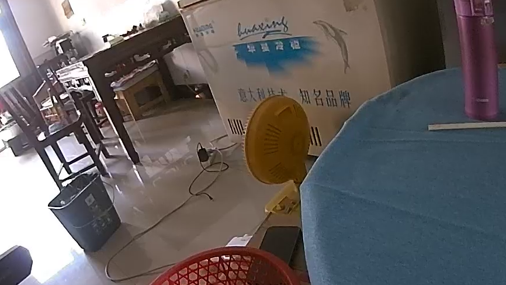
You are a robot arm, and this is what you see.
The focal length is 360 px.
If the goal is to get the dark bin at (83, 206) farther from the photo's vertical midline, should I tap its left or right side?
right
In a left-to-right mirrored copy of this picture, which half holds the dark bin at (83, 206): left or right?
right
